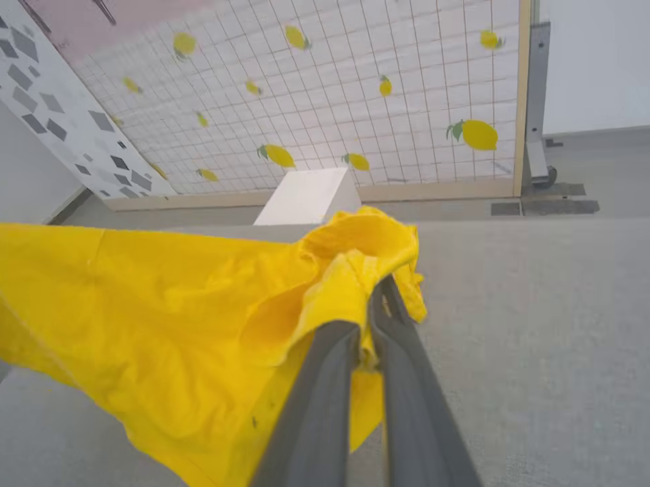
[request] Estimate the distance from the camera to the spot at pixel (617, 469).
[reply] approximately 19.7 centimeters
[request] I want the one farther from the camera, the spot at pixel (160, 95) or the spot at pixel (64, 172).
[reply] the spot at pixel (64, 172)
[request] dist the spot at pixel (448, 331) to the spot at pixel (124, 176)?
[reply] approximately 149.0 centimeters
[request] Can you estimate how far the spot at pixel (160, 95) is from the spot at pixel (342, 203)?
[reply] approximately 63.6 centimeters
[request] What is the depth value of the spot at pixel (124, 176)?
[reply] approximately 141.8 centimeters
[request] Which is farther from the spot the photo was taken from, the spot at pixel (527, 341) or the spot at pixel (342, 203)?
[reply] the spot at pixel (342, 203)
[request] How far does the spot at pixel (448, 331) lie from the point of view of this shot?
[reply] approximately 30.3 centimeters
